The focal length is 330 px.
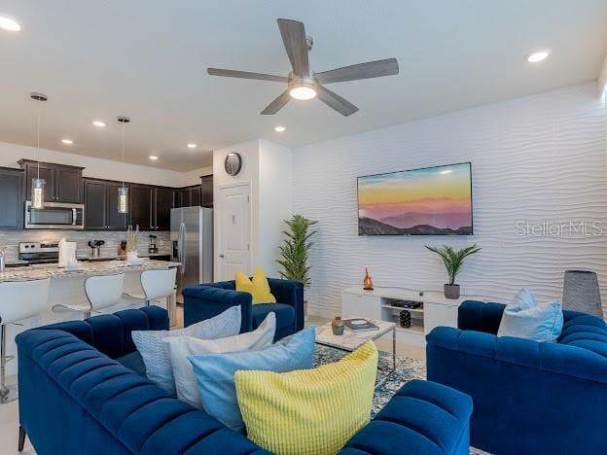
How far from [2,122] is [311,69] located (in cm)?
398

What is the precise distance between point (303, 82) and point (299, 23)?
0.59m

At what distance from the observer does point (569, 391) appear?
1548mm

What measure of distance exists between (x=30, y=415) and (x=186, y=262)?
160 inches

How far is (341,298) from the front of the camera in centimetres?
448

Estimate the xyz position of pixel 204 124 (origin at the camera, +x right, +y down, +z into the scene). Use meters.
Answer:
(-1.26, -1.31, 4.25)

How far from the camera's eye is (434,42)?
8.21 feet

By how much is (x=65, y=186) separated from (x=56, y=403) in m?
5.05

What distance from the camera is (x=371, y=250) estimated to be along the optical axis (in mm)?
4652

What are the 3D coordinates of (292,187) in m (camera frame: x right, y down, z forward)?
(-0.18, -0.67, 5.48)

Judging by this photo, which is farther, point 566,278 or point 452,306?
point 452,306

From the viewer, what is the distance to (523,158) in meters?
3.53

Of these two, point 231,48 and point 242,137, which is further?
point 242,137

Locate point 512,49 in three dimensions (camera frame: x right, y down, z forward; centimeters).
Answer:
(163, -140, 260)

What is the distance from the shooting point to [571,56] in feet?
8.97

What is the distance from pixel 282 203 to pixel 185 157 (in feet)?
6.83

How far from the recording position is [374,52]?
266 cm

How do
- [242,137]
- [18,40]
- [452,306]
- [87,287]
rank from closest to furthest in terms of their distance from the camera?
1. [18,40]
2. [87,287]
3. [452,306]
4. [242,137]

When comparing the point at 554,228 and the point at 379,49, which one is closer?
the point at 379,49

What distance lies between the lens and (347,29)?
2342mm

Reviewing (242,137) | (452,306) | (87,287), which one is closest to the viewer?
(87,287)

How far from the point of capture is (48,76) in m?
2.93

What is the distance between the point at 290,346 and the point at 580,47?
320cm
